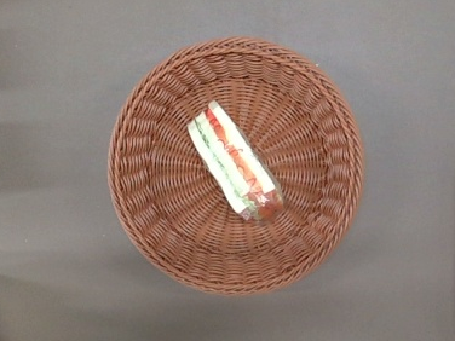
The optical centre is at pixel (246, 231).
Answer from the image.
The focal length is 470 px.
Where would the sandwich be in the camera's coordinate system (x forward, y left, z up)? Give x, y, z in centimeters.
(48.8, 1.3, 7.1)

